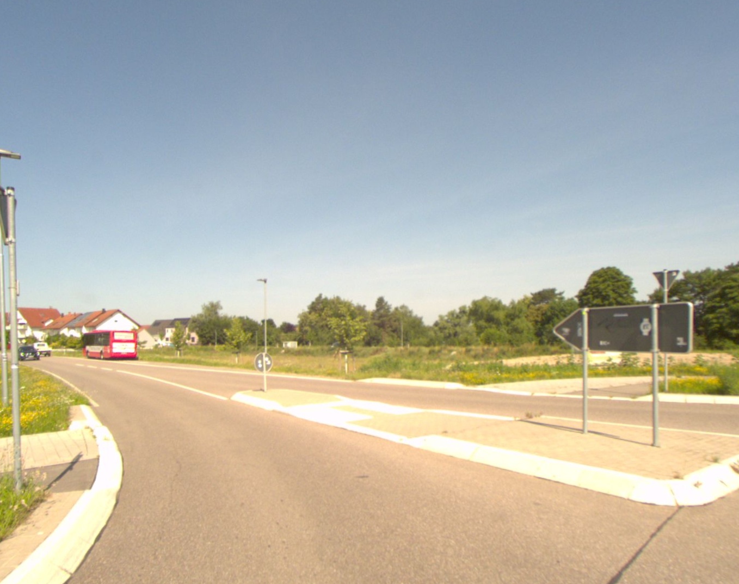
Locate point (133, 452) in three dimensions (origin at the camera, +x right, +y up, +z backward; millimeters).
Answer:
(-4052, -2711, -7899)

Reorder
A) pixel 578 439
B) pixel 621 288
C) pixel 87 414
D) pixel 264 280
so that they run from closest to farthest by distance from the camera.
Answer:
pixel 578 439, pixel 87 414, pixel 264 280, pixel 621 288

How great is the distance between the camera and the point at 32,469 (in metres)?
6.70

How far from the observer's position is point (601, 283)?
3136 inches

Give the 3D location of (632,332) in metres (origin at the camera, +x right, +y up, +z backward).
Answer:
(3.33, -0.54, -6.62)

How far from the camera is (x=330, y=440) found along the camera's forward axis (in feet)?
29.2

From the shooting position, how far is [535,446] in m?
7.57

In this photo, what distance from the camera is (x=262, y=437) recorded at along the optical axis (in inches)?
346

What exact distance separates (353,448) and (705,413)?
325 inches

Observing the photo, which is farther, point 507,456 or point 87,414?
point 87,414

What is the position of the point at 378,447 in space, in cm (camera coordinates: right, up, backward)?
(11, -263, -816)

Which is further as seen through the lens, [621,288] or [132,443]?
[621,288]

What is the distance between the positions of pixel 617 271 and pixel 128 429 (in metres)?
82.6

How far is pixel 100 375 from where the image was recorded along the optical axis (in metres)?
27.5

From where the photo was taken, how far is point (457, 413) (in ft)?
40.1

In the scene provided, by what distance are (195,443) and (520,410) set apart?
809cm

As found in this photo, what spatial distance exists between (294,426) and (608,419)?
6.86 metres

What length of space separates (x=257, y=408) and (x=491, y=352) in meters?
60.4

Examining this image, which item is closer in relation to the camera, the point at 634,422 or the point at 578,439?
the point at 578,439

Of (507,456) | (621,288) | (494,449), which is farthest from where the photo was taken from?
(621,288)

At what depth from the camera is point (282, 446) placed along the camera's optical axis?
26.6 ft

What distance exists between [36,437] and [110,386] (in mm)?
12870

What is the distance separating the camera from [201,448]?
805 cm
